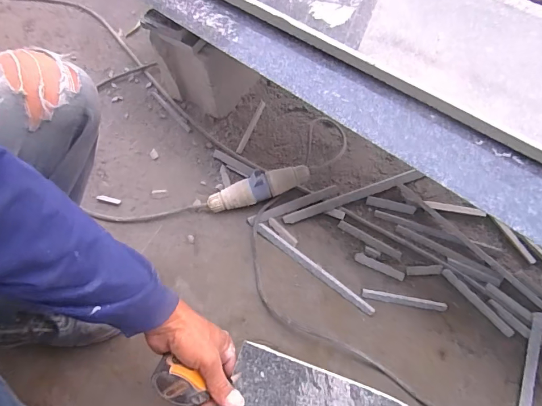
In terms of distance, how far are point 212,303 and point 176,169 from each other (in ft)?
0.935

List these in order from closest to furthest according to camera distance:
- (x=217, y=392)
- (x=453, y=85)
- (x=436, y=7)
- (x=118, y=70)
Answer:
(x=217, y=392) → (x=453, y=85) → (x=436, y=7) → (x=118, y=70)

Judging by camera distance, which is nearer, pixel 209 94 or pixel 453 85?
pixel 453 85

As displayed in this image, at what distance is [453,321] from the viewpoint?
26.38 inches

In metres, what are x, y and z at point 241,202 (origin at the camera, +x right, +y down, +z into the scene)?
(-0.056, -0.001, 0.739)

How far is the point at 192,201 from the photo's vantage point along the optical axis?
76.6cm

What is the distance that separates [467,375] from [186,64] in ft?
2.372

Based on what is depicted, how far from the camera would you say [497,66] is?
1.876 feet

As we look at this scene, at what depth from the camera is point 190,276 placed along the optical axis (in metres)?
0.732

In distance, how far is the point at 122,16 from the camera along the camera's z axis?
3.271ft

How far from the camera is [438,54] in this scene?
57.8 cm

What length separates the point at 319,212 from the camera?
749mm

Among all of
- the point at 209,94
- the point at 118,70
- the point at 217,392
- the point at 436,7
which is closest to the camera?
the point at 217,392

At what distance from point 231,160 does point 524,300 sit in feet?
1.954

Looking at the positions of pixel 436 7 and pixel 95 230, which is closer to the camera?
pixel 95 230

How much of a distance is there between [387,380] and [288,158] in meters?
0.450

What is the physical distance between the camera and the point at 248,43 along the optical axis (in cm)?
61.0

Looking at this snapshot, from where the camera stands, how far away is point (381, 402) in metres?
0.489

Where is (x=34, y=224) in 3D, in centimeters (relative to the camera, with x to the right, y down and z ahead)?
(-20.5, 1.8, 33.7)

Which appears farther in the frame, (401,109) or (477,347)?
(477,347)

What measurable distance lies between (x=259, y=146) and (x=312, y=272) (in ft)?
0.947

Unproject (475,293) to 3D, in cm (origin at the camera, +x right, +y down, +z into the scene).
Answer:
(36.1, 16.0, 68.7)

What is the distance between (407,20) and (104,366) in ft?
2.467
